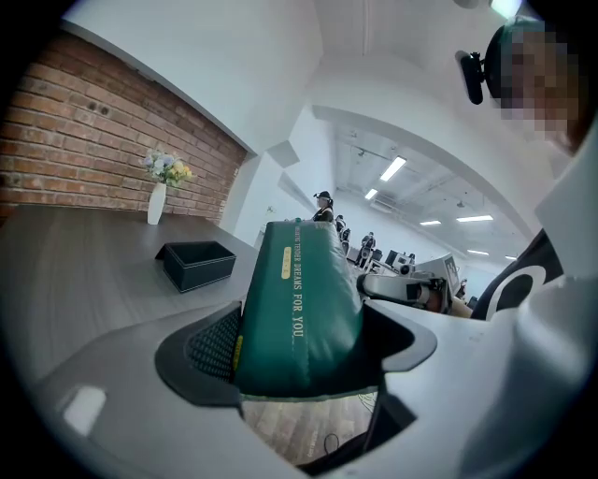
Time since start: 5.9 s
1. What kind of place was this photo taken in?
It was taken in a bright indoor room with white walls and ceiling lights.
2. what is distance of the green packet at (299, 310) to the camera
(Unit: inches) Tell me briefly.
From the viewpoint of this photo, the green packet at (299, 310) is 3.1 inches away.
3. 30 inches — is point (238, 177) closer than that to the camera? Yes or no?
no
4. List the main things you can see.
Green packet, black box, vase of flowers, table, brick wall, people, gripper
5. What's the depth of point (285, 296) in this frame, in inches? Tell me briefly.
Point (285, 296) has a depth from the camera of 3.4 inches.
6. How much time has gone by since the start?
5.9 seconds have gone by since the start.
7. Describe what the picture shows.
A gripper holds a shiny green packet with printed lettering near a grey table with a black box and a vase of flowers, with people in the background.
